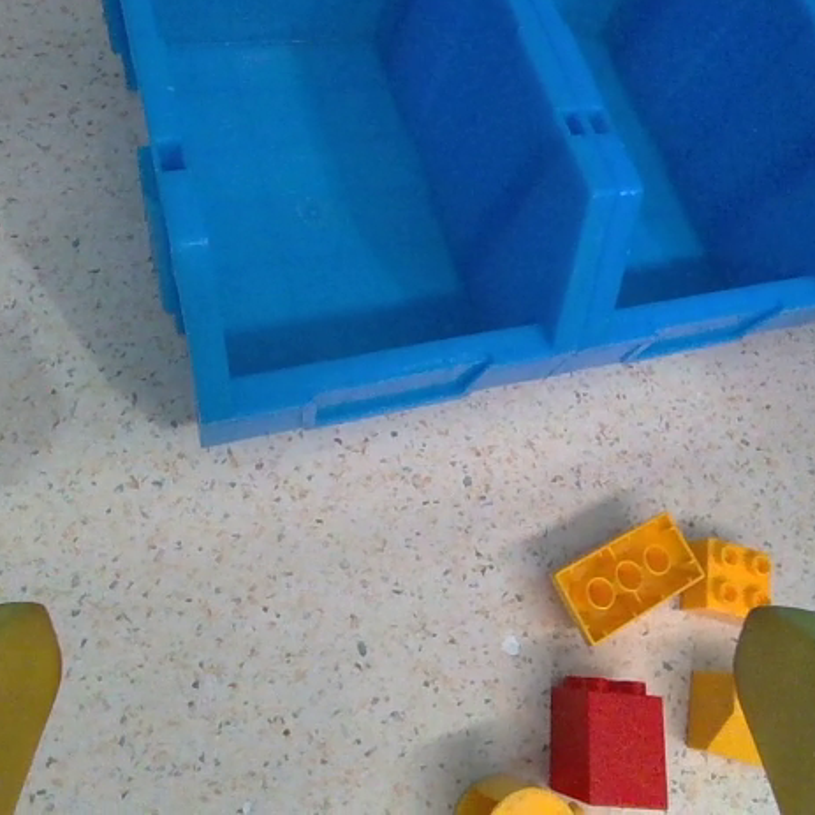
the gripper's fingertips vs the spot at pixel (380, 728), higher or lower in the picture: higher
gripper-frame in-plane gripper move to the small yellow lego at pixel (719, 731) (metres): right: 0.132, then down: 0.174
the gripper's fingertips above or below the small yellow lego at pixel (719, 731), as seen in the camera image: above
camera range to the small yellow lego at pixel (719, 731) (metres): 0.274
